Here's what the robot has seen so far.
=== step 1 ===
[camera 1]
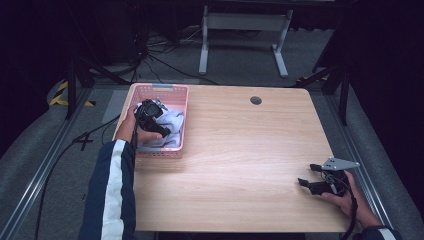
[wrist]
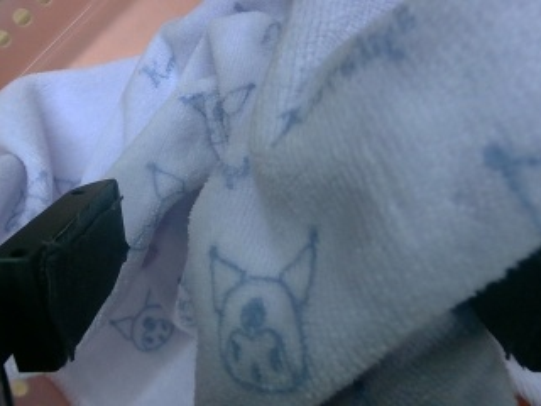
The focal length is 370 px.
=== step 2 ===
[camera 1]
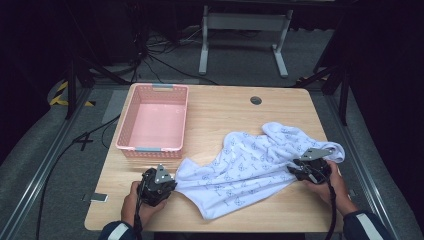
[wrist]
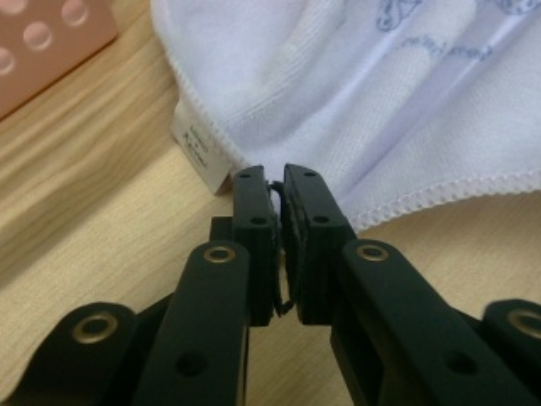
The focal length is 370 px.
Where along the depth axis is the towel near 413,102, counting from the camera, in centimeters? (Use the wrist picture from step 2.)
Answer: 13.0
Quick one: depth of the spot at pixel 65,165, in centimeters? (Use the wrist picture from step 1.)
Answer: 17.0
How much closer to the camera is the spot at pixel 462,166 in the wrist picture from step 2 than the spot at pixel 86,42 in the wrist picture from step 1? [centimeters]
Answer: 7.9
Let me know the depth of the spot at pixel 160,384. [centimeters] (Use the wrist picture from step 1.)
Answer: 15.6
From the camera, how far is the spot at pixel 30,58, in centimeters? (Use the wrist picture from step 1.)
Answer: 19.5
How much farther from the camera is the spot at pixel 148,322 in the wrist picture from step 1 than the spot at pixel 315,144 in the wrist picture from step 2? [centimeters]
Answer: 3.5
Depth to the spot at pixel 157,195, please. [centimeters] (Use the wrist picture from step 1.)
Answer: 13.7
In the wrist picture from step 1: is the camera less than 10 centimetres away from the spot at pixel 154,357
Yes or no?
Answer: no
